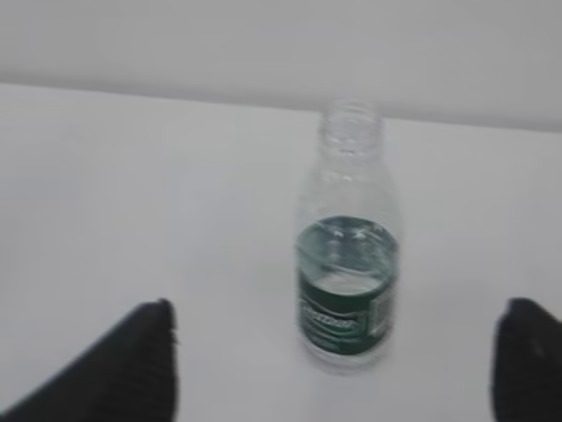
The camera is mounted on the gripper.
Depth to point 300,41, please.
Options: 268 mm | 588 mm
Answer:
588 mm
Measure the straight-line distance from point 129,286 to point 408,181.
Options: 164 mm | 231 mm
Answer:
231 mm
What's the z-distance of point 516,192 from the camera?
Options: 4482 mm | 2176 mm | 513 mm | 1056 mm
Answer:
513 mm
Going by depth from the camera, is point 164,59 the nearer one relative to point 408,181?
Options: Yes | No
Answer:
No
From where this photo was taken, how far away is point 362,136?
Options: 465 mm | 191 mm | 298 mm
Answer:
298 mm
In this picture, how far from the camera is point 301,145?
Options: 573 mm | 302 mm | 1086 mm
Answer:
573 mm
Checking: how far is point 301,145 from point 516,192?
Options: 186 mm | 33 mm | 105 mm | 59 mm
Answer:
186 mm
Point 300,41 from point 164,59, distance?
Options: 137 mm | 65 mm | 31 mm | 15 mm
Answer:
137 mm
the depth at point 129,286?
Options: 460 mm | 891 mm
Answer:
460 mm
